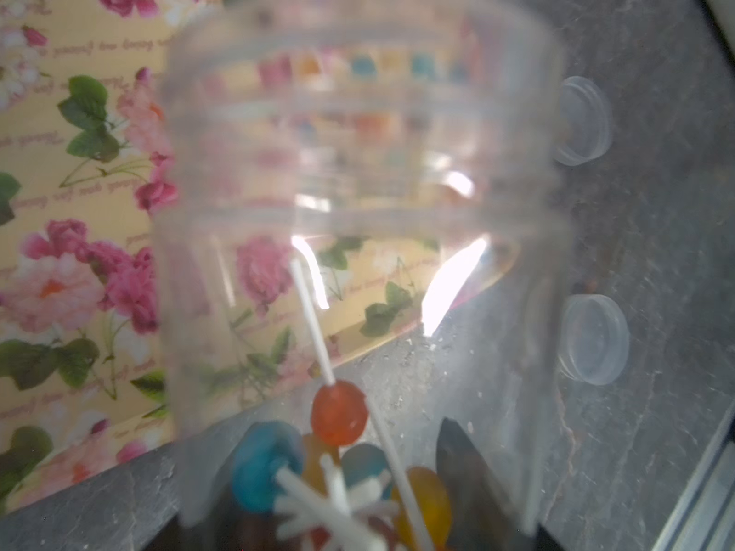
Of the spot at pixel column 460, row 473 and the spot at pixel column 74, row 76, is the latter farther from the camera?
Yep.
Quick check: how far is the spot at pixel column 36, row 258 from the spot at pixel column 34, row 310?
Approx. 0.8in.
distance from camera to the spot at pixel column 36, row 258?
Approx. 4.7in.
